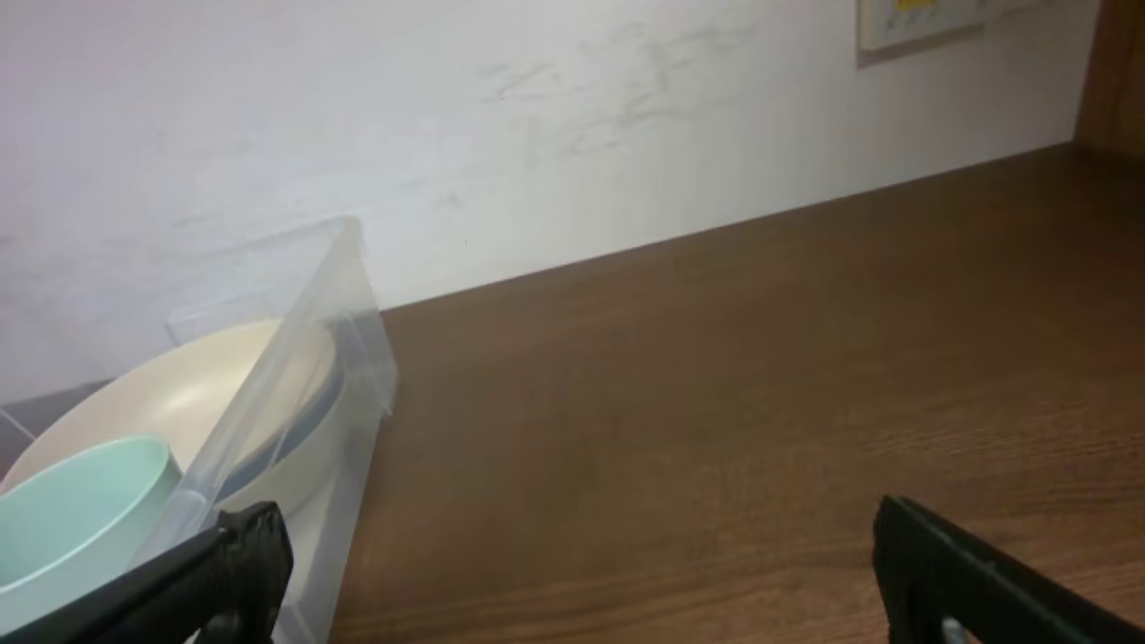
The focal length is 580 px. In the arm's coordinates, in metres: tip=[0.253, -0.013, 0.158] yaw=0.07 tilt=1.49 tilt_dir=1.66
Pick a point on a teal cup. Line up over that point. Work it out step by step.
Teal cup: pixel (81, 512)
Going straight down, the gripper lands: below the picture
Gap right in the picture ~ -0.219 m
Gap up in the picture ~ 0.100 m
Picture right, in the arm's axes = (cos(yaw), sin(yaw)) = (cos(0.07), sin(0.07)) = (0.998, 0.070)
Picture up, in the arm's axes = (-sin(yaw), cos(yaw)) = (-0.070, 0.998)
Move = gap right * picture right + gap up * picture up = -0.219 * (0.998, 0.070) + 0.100 * (-0.070, 0.998) = (-0.226, 0.084) m
Target = tip + move = (0.253, -0.013) + (-0.226, 0.084) = (0.027, 0.071) m
Distance to move = sqrt((-0.226)**2 + 0.084**2) = 0.241 m
Lined up before the move (within 0.02 m)? 0.241 >= 0.02, so no
